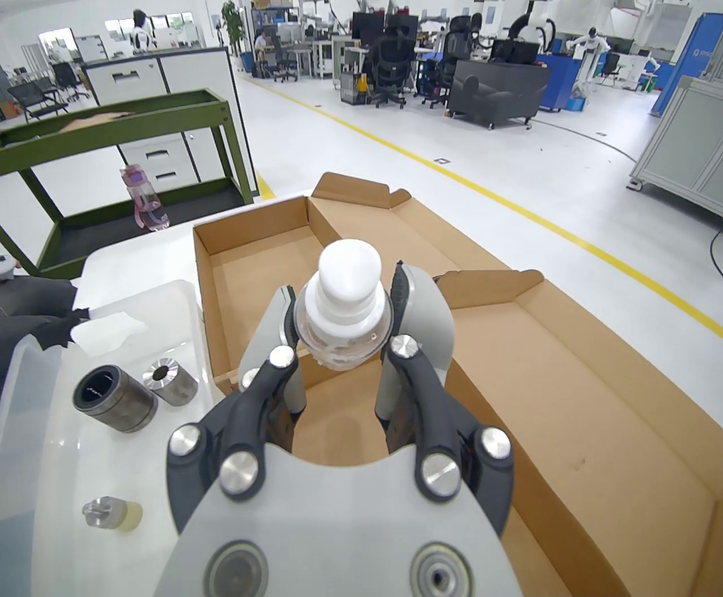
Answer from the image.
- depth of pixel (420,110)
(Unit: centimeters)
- Its depth is about 378.7 cm.
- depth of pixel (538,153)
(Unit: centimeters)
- Its depth is about 258.8 cm.
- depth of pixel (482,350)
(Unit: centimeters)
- Its depth is about 29.4 cm.
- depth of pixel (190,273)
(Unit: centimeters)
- Its depth is about 48.6 cm.
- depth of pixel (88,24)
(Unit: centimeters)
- Its depth is about 431.4 cm.
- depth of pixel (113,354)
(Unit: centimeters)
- Its depth is about 33.9 cm.
